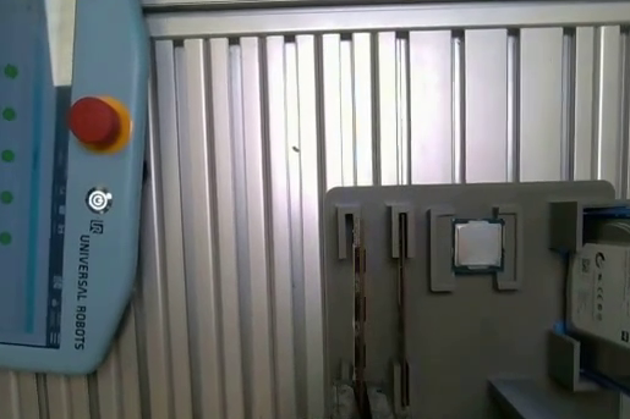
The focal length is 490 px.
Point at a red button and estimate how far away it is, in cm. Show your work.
Pixel: (93, 120)
Edges: (69, 122), (119, 122)
Span in pixels = 119 − 69 = 50 px
Actual span ≈ 3.0 cm
Distance = focal length × actual span ÷ span in pixels = 490 × 3.0 ÷ 50 = 29.4 cm
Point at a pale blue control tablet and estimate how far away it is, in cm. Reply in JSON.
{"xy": [42, 44], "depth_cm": 31.5}
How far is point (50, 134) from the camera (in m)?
0.320
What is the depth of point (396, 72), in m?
0.343
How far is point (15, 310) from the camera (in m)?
0.333
